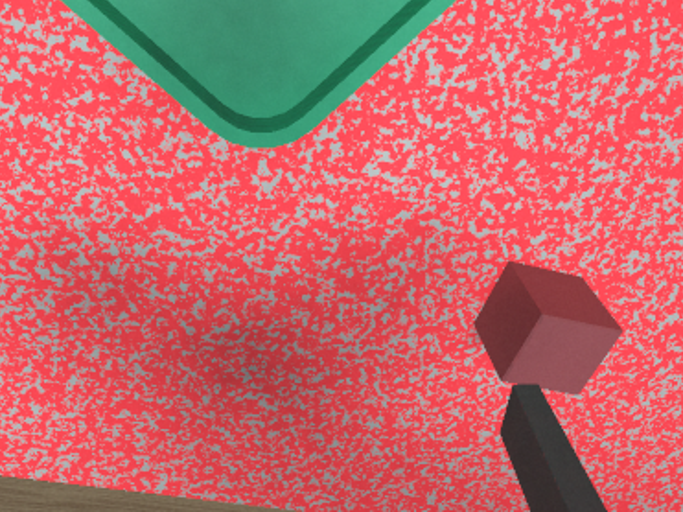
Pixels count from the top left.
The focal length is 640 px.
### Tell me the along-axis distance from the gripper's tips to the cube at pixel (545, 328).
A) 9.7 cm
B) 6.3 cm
A) 9.7 cm

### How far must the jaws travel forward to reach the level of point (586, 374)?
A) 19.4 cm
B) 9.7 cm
B) 9.7 cm

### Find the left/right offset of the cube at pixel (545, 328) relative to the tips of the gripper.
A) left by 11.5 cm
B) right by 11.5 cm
B) right by 11.5 cm

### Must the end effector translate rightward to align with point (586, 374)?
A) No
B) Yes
B) Yes

